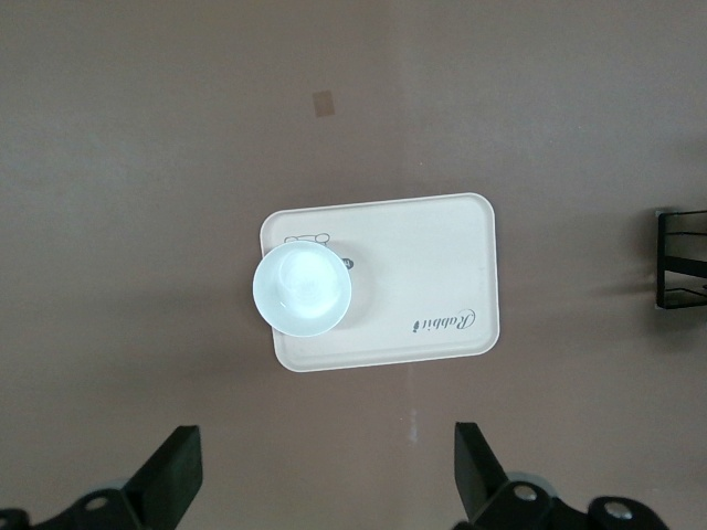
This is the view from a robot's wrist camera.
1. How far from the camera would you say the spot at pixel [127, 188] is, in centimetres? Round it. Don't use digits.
Fifty-five centimetres
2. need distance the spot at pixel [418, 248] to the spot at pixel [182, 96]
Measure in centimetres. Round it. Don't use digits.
Thirty-six centimetres
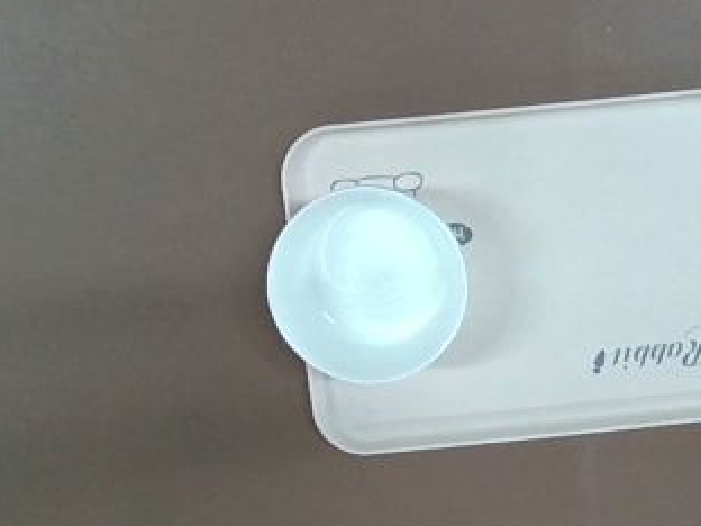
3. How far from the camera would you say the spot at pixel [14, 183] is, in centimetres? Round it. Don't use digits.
Sixty centimetres
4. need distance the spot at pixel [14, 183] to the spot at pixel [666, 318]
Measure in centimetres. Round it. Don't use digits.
Forty-four centimetres
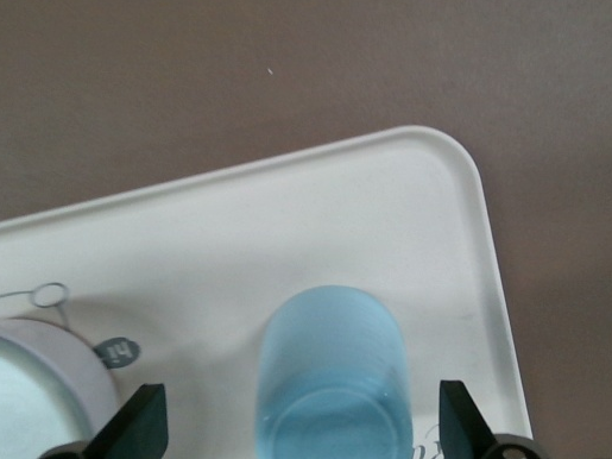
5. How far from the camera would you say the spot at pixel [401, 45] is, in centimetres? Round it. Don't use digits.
Twenty-two centimetres
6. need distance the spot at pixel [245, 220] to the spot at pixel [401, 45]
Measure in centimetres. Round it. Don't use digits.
Twelve centimetres
